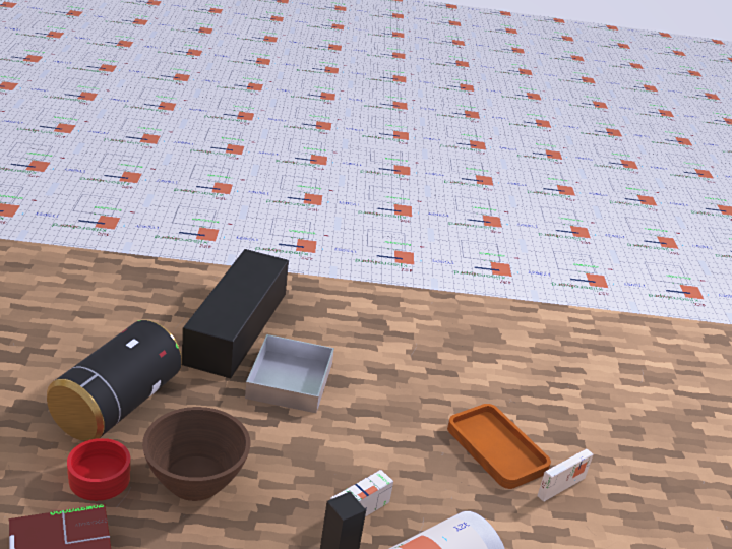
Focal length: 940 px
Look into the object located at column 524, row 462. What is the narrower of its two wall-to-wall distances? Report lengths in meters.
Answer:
About 0.052 metres
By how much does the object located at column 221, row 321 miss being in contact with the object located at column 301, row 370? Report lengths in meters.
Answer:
About 0.016 metres
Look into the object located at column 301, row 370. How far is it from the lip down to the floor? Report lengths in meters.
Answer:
About 0.020 metres
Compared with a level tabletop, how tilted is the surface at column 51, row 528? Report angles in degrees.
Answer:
About 0°
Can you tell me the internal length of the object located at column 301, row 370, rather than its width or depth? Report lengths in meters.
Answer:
About 0.079 metres
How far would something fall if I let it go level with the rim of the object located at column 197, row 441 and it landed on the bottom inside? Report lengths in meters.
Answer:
About 0.041 metres
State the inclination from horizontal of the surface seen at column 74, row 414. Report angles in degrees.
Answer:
About 90°
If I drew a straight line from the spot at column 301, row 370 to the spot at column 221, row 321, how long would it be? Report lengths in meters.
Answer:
About 0.099 metres
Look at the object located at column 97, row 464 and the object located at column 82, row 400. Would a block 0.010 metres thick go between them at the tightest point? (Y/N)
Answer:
N
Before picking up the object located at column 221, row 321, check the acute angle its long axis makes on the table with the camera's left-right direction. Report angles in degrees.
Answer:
About 75°
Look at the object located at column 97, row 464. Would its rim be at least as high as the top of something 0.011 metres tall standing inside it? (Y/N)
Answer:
Y
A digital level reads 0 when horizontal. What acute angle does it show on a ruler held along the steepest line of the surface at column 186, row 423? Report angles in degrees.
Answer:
About 70°
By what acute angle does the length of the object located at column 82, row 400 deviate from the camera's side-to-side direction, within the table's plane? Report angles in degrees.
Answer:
About 62°
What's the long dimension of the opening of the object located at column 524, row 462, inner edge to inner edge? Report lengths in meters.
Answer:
About 0.091 metres
